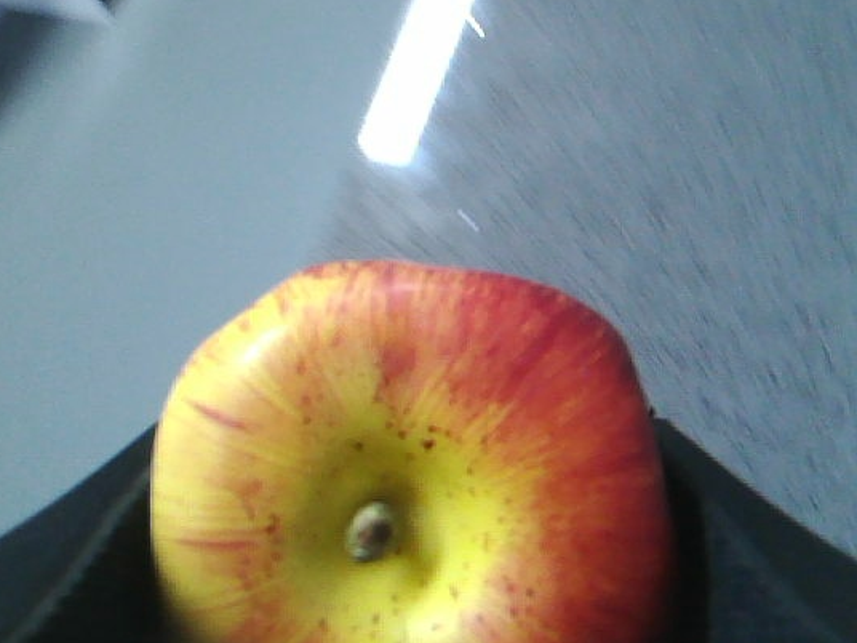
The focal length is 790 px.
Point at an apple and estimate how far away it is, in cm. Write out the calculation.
Position in the image: (408, 487)
Endpoints: (152, 471), (661, 471)
Span in pixels = 661 − 152 = 509 px
Actual span ≈ 5.7 cm
Depth = focal length × actual span ÷ span in pixels = 790 × 5.7 ÷ 509 = 8.8 cm
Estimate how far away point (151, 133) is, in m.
1.607
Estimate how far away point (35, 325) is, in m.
1.431
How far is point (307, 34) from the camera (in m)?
1.657
